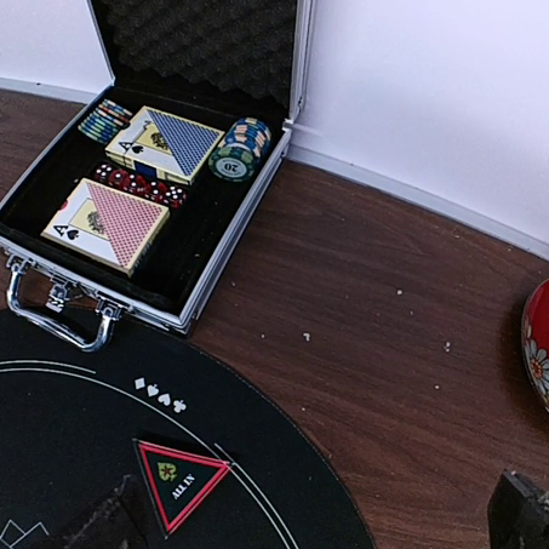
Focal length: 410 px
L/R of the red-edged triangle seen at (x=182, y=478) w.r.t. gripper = left
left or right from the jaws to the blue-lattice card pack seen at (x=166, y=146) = left
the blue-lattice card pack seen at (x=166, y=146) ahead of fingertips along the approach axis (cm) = 29
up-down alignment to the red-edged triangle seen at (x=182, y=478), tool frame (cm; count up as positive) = -12
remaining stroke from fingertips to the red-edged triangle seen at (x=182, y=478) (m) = 0.11
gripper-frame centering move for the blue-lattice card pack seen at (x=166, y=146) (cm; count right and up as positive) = -13, 7
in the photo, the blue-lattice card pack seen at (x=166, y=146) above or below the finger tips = above
